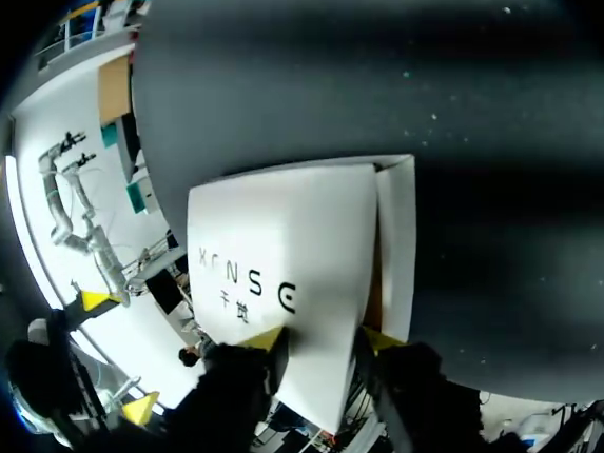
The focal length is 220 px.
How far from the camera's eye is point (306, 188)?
0.334 feet

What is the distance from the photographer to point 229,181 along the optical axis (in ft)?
0.493

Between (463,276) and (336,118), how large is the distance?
0.118 meters

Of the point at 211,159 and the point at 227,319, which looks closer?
the point at 227,319

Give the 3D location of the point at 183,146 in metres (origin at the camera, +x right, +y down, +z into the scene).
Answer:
(-0.174, -0.119, 0.277)

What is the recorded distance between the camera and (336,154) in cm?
12.7

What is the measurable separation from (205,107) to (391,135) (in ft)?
0.658

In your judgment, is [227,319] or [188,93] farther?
[188,93]

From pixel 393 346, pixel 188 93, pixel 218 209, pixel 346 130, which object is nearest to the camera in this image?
pixel 393 346

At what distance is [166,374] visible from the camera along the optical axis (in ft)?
7.859

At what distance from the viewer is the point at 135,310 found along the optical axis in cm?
229.5

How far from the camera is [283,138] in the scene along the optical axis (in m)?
0.149

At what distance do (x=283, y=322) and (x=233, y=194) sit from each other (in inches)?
3.52

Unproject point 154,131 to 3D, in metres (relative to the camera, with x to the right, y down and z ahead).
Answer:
(-0.319, -0.210, 0.365)

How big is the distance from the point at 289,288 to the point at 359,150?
0.277 feet

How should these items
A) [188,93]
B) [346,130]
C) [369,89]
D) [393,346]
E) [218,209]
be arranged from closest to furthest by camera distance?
1. [393,346]
2. [369,89]
3. [346,130]
4. [218,209]
5. [188,93]

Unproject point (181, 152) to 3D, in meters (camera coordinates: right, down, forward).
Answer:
(-0.185, -0.116, 0.290)

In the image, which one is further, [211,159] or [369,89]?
[211,159]

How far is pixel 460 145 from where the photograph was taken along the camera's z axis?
0.255 feet

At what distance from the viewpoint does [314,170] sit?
99 millimetres

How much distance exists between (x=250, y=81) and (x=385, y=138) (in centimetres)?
11.6

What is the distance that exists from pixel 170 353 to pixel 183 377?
0.534m

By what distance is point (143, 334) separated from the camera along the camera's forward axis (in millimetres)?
2307
